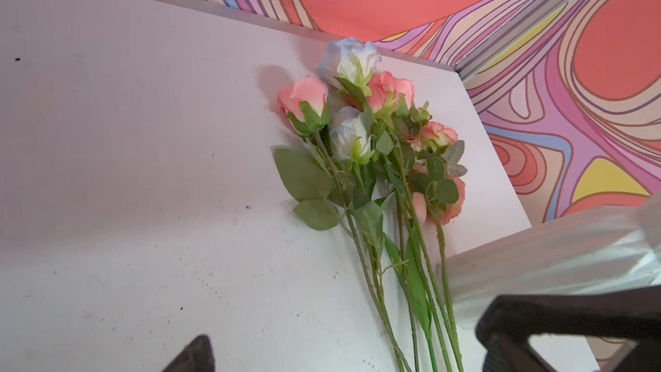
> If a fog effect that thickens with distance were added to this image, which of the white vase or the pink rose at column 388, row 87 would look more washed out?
the pink rose
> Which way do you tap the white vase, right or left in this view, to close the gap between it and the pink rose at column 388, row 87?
left
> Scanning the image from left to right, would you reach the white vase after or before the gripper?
after
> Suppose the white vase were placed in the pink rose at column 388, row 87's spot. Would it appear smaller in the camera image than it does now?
yes
